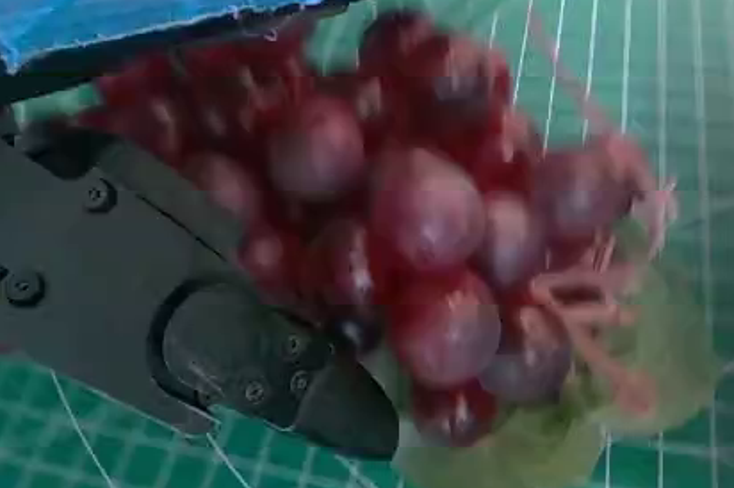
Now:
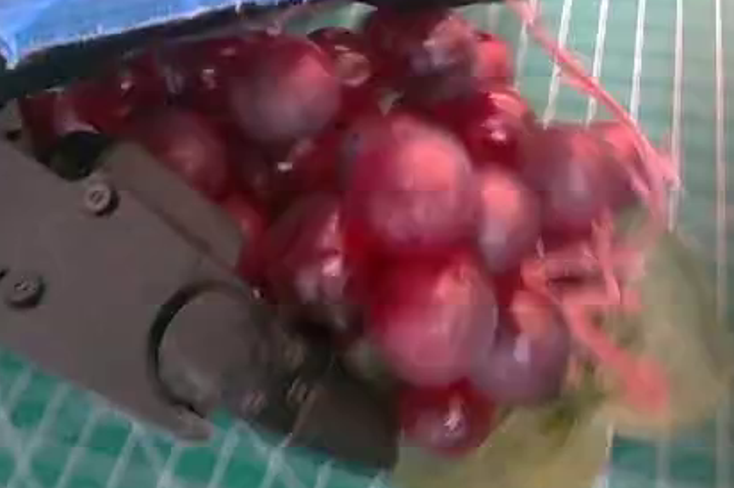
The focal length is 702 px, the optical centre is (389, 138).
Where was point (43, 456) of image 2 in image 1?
[104, 439]
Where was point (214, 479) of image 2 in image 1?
[262, 453]
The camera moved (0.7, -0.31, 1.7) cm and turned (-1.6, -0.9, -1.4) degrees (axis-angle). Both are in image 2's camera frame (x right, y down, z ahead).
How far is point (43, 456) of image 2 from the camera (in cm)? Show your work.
Match in image 1: (104, 439)
Lens distortion: small
Without the rotation = (104, 439) rotated by (1.6, 0.9, 1.4) degrees = (113, 408)
Disparity in x = 113 - 43 = 70 px
Pixels from centre = 113 - 389 = -276 px
Depth = (focal length * move right - pixels from centre * move ahead) / disparity = (702 * 0.7 - (-276) * 1.7) / 70 = (491.4 - (-469.2)) / 70 = 960.6 / 70 = 13.7 cm
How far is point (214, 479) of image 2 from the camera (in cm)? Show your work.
Match in image 1: (262, 453)
Lens distortion: small
Without the rotation = (262, 453) rotated by (1.6, 0.9, 1.4) degrees = (267, 426)
Disparity in x = 267 - 214 = 53 px
Pixels from centre = 267 - 389 = -122 px
Depth = (focal length * move right - pixels from centre * move ahead) / disparity = (702 * 0.7 - (-122) * 1.7) / 53 = (491.4 - (-207.4)) / 53 = 698.8 / 53 = 13.2 cm
